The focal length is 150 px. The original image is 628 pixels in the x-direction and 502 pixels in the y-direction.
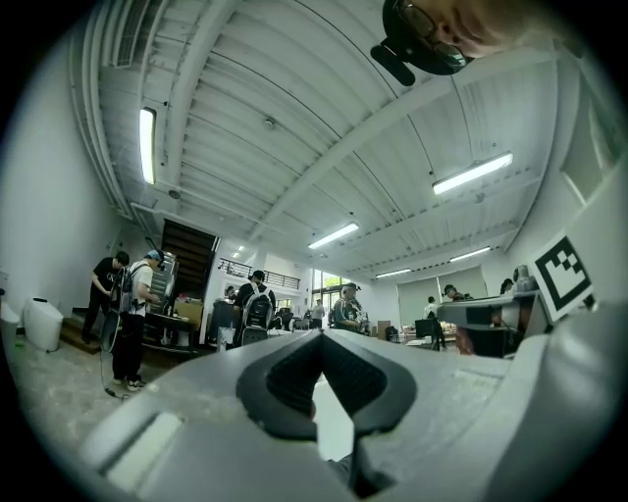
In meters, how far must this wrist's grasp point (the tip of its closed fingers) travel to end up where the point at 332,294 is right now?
5.42

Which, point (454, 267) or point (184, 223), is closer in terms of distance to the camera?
point (184, 223)

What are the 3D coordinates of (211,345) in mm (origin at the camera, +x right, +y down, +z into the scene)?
(-2047, 1750, 2216)

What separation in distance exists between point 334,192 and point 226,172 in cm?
155.2

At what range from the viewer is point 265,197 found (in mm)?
2171

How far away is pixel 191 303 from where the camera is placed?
2.10 m

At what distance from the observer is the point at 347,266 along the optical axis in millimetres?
4911

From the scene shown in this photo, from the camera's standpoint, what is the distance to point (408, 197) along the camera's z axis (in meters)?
2.01

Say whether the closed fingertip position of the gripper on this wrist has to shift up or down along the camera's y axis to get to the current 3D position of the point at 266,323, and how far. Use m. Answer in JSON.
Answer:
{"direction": "down", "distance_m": 0.803}

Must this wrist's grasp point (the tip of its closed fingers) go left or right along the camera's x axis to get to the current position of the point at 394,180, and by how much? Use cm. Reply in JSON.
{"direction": "right", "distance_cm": 104.2}

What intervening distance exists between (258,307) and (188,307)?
1508mm

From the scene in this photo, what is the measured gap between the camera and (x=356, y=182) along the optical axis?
1862mm

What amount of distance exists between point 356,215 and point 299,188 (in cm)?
115.9

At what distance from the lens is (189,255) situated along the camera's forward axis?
2949mm

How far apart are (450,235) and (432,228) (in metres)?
0.74

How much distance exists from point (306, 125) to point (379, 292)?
559.8cm

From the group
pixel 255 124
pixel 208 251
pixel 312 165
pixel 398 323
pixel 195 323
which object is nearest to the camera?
pixel 255 124

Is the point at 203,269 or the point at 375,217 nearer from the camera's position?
the point at 375,217

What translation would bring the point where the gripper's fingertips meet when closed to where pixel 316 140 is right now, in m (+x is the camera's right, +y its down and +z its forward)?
(-0.024, -1.285, 1.248)

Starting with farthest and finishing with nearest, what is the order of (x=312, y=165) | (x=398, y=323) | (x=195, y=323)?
(x=398, y=323) → (x=195, y=323) → (x=312, y=165)

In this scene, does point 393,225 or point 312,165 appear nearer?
point 312,165

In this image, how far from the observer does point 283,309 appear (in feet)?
12.57

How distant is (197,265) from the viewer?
3220 millimetres

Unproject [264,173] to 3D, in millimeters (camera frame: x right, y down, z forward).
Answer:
(-707, -1086, 1747)

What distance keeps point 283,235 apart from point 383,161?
95.73 inches

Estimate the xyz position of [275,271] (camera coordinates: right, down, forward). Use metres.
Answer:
(-1.643, 0.627, 5.550)

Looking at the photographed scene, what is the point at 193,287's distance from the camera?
3240mm
